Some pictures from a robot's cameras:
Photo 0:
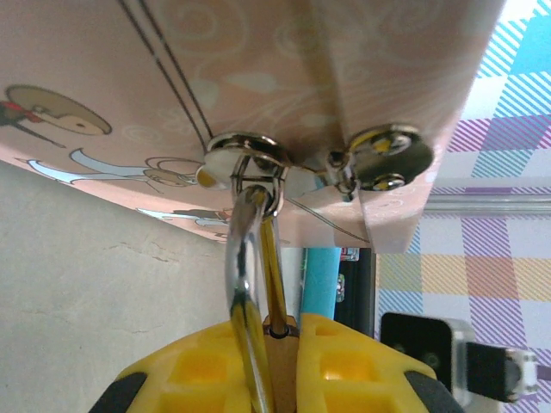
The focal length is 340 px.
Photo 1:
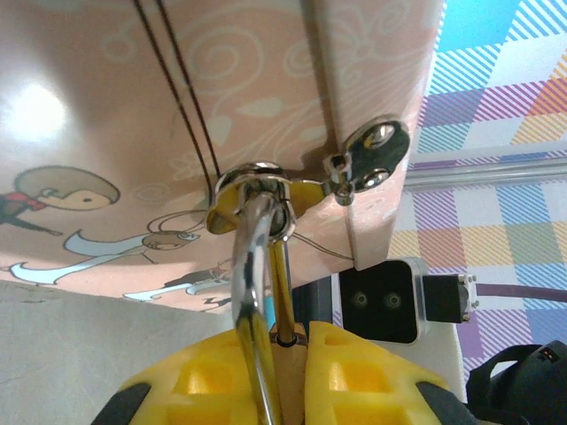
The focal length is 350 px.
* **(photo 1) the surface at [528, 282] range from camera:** 687 millimeters
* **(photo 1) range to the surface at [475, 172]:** 776 millimeters
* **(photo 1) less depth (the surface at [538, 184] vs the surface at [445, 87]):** the surface at [445, 87]
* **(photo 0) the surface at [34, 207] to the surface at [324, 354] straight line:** 78 millimeters
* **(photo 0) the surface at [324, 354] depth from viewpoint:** 69 millimeters
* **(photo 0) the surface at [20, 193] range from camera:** 80 millimeters
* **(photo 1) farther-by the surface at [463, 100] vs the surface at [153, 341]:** 390 millimeters
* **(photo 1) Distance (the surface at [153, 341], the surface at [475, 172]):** 787 millimeters
